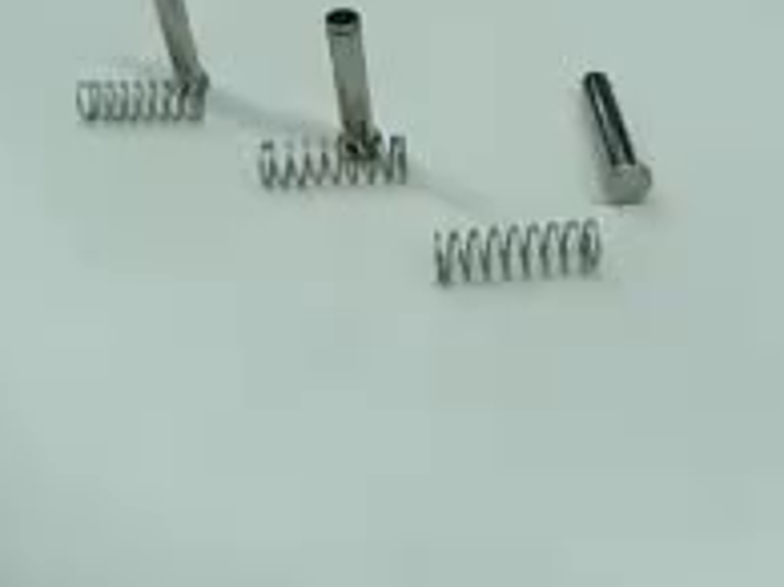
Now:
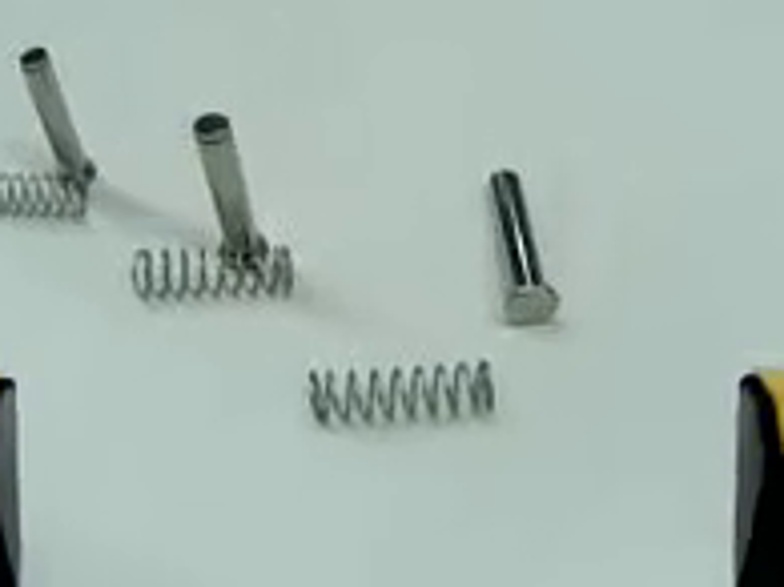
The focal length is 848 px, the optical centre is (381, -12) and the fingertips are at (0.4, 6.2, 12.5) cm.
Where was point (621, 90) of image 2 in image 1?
[693, 9]
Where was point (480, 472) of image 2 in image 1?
[590, 326]
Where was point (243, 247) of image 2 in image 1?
[361, 137]
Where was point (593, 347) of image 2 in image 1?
[685, 227]
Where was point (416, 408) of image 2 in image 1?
[531, 263]
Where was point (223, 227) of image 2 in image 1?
[343, 119]
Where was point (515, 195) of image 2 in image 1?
[605, 93]
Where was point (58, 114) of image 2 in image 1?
[180, 26]
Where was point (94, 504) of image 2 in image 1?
[227, 370]
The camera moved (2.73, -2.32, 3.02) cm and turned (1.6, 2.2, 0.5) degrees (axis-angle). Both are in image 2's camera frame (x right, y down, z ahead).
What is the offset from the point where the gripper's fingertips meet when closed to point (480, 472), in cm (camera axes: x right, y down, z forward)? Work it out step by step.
Match in image 1: (590, 326)
Lens distortion: too large to triangulate
Depth ≈ 20.0 cm
Right of the camera ≈ 2.7 cm
Down from the camera ≈ 13.0 cm
Offset = (right, down, depth) − fingertips = (2.7, 13.0, 20.0) − (0.4, 6.2, 12.5) = (2.3, 6.8, 7.5) cm
Between the fingers? no
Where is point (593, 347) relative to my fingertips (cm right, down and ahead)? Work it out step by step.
Match in image 1: (685, 227)
Lens distortion: too large to triangulate
Depth ≈ 23.2 cm
Right of the camera ≈ 6.3 cm
Down from the camera ≈ 10.7 cm
Offset = (right, down, depth) − fingertips = (6.3, 10.7, 23.2) − (0.4, 6.2, 12.5) = (5.9, 4.5, 10.7) cm
Between the fingers? no
